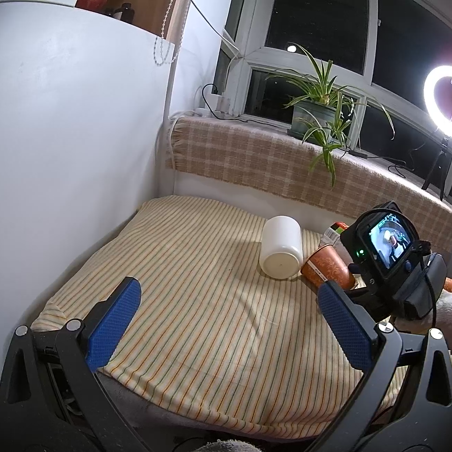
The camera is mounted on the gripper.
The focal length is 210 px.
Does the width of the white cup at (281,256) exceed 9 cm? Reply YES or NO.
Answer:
NO
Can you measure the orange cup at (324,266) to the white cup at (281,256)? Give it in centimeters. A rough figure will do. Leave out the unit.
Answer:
7
